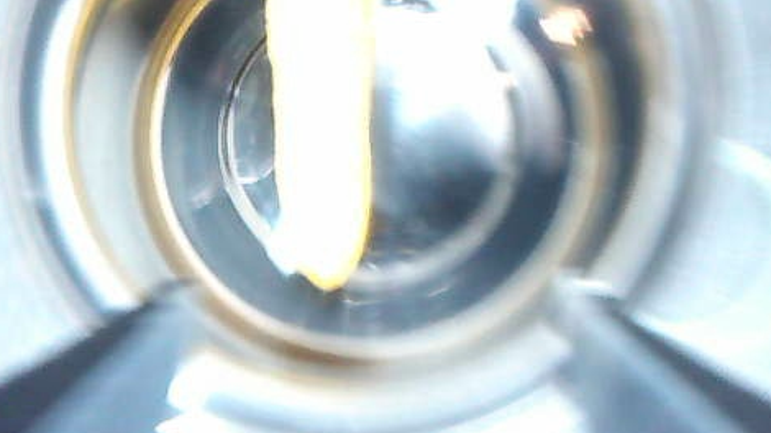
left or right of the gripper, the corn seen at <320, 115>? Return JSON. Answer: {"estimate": "left"}
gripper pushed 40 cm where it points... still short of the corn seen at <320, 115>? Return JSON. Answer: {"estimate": false}
